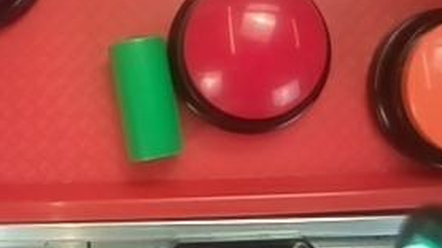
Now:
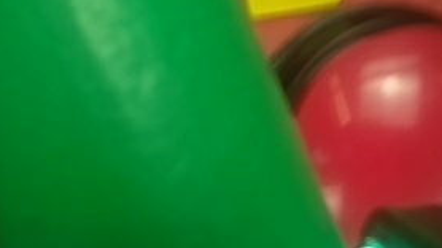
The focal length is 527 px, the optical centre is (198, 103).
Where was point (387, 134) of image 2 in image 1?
[242, 32]
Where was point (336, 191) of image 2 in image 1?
[210, 59]
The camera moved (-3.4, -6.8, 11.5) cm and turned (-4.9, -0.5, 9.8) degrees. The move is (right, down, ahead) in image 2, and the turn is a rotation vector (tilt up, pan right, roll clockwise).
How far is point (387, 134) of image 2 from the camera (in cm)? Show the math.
Match in image 1: (242, 32)
Lens distortion: small
Without the rotation = (242, 32) rotated by (4.9, 0.5, -9.8) degrees = (231, -21)
Disparity in x = 231 - 387 = -156 px
Pixels from centre = 231 - 198 = 33 px
Depth = (focal length * move right - pixels from centre * move ahead) / disparity = (527 * (-3.4) - 33 * 11.5) / (-156) = (-1791.8 - 379.5) / (-156) = -2171.3 / (-156) = 13.9 cm
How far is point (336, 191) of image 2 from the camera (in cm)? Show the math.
Match in image 1: (210, 59)
Lens distortion: small
Without the rotation = (210, 59) rotated by (4.9, 0.5, -9.8) degrees = (203, 12)
Disparity in y = 12 - 191 = -179 px
Pixels from centre = 12 - 103 = -91 px
Depth = (focal length * move down - pixels from centre * move ahead) / disparity = (527 * (-6.8) - (-91) * 11.5) / (-179) = (-3583.6 - (-1046.5)) / (-179) = -2537.1 / (-179) = 14.2 cm
